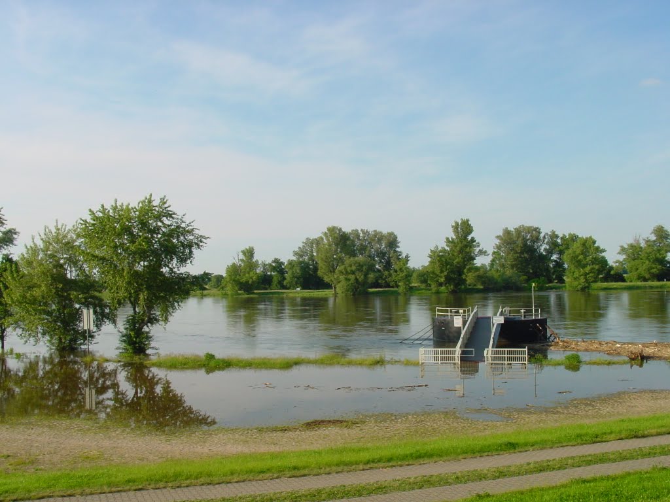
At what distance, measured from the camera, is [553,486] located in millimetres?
9703

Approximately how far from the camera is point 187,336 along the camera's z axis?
179ft

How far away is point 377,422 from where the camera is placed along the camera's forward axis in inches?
779

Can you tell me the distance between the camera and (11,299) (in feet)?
119

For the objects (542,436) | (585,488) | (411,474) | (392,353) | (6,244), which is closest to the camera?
(585,488)

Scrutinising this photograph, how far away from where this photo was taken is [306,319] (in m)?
68.9

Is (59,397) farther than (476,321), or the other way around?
(476,321)

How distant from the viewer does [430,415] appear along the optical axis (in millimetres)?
20641

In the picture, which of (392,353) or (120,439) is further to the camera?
(392,353)

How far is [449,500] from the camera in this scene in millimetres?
9359

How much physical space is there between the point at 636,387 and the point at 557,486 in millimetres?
19468

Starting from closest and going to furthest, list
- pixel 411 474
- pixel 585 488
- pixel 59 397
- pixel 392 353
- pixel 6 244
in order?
pixel 585 488, pixel 411 474, pixel 59 397, pixel 392 353, pixel 6 244

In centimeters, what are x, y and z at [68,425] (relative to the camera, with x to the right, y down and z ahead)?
(-917, 602, 2019)

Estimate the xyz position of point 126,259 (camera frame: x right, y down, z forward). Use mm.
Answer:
(-12484, 490, 35156)

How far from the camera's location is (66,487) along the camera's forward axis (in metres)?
10.8

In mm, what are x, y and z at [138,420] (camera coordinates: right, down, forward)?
(-7167, 6189, 21391)

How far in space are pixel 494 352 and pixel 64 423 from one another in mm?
22721

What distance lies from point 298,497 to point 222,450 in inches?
274

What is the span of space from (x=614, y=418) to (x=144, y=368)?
2487 centimetres

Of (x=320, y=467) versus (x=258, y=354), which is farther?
(x=258, y=354)

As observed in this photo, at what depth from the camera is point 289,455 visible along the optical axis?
1422cm

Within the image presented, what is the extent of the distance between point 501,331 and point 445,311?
91.9 ft

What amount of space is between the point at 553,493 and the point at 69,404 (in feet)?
68.8
